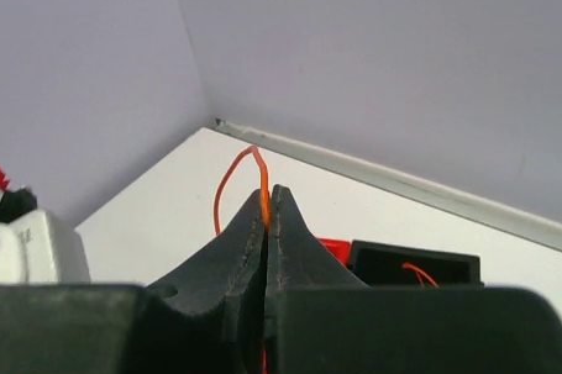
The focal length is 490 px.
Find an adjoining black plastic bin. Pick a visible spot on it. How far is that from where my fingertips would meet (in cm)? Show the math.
Where the fingertips would meet: at (271, 200), depth ~ 14.9 cm
Adjoining black plastic bin: at (376, 263), depth ~ 46.5 cm
Forward = object depth - fingertip depth = 46.5 - 14.9 = 31.6 cm
Right of the fingertips ~ 8.8 cm
Down from the fingertips ~ 10.2 cm
Straight-line distance = sqrt(forward**2 + right**2 + down**2) = sqrt(31.6**2 + 8.8**2 + 10.2**2) = 34.4 cm
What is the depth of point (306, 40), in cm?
63.6
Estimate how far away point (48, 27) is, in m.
0.596
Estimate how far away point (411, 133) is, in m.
0.622
